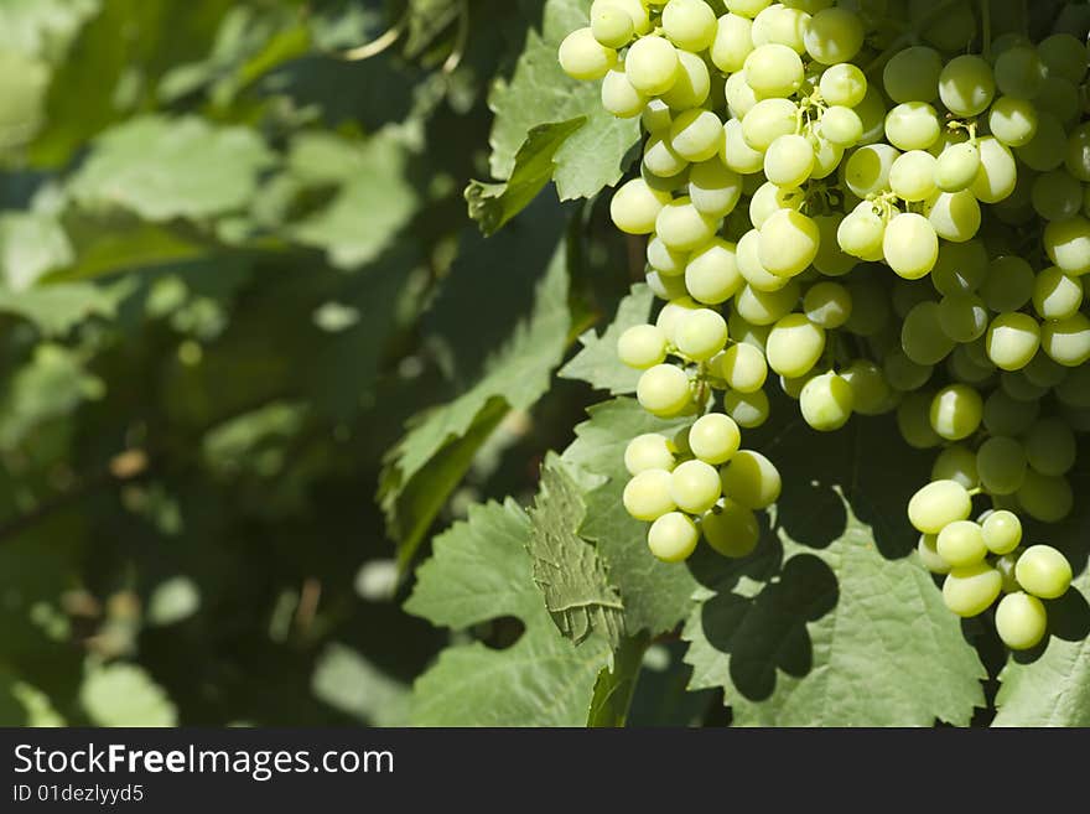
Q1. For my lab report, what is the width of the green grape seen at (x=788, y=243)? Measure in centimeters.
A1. Just about 1.7 cm.

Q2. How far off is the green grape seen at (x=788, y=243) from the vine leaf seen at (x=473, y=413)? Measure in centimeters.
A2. Estimated: 19.1 cm.

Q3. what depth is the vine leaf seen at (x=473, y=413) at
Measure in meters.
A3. 0.645 m or so.

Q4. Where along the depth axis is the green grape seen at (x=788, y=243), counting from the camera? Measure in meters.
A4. Somewhere near 0.479 m.

